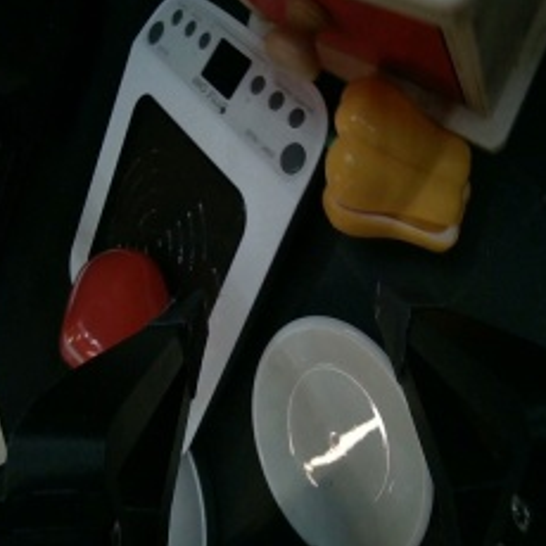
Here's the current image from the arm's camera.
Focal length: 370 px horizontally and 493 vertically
The point at (34,440) further away than the white scale at (207,138)? Yes or no? -> no
In the actual world, the point at (24,108) is how far from the white scale at (207,138)? -> 24.9 centimeters
hey which is further back, the point at (321,454) or the point at (421,494) -> the point at (321,454)
Report the depth value at the point at (459,262). -> 16.7 centimeters
How far does the point at (421,494) sit from the point at (321,454)? -> 5.0 centimeters
Give an estimate of the distance between the point at (459,262) and the point at (335,480). -> 10.0 centimeters
